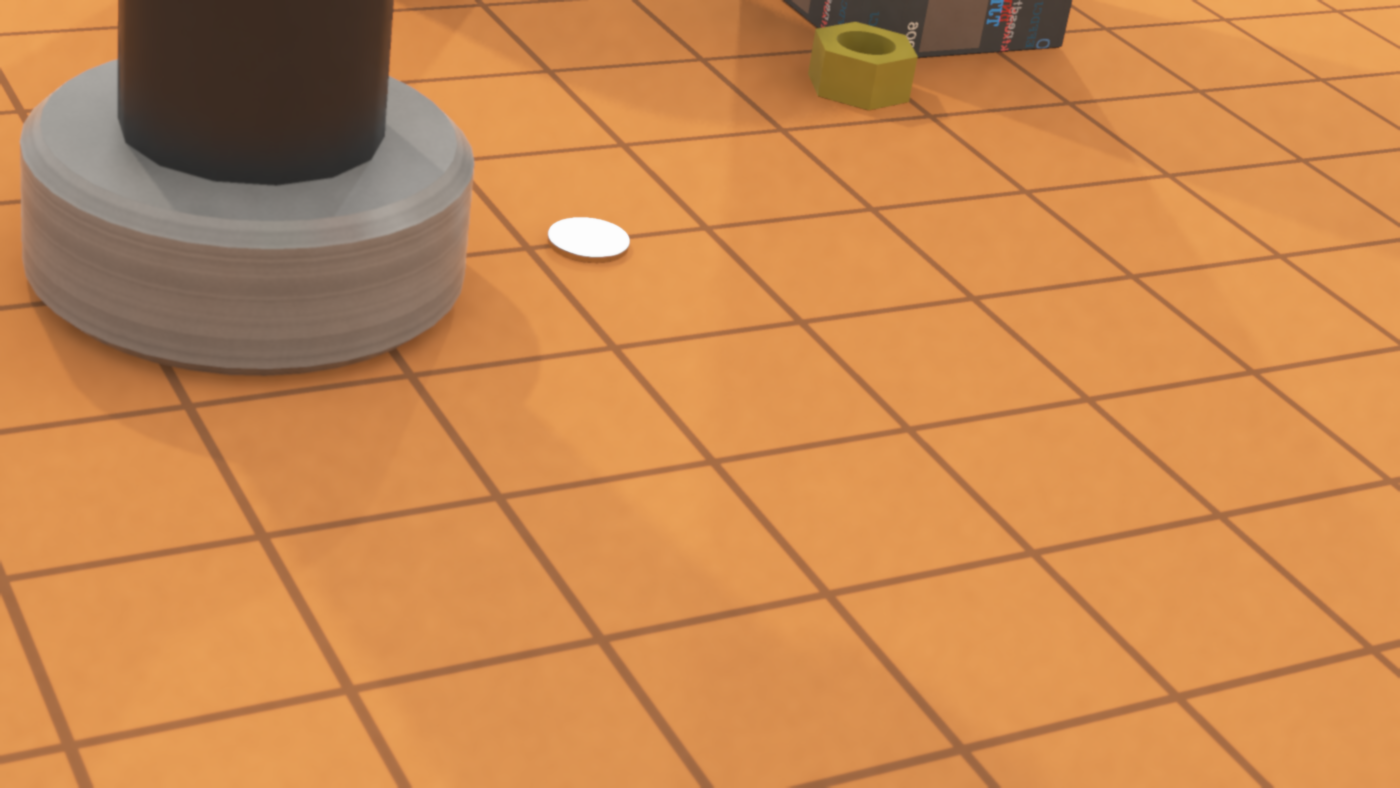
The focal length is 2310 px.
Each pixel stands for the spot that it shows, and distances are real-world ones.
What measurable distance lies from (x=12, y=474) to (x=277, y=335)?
60mm

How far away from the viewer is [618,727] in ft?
1.26

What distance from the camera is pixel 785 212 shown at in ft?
1.84

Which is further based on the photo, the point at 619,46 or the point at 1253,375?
the point at 619,46

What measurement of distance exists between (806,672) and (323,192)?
14.1 cm

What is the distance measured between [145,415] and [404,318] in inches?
2.25

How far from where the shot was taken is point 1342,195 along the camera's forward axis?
2.020 ft

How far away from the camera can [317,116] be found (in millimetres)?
458

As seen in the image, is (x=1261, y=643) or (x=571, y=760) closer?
(x=571, y=760)

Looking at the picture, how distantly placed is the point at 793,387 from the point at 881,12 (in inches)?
7.47

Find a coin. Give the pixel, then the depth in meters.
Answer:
(588,240), 0.531 meters

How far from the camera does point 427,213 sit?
1.531 ft

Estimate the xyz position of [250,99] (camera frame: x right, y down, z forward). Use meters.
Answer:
(-0.088, -0.058, 0.451)

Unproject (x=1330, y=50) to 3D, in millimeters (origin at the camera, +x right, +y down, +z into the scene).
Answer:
(194, -106, 710)

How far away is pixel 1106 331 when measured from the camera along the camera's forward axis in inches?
20.88

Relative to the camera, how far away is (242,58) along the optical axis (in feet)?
1.46

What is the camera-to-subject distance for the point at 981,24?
66.3 cm
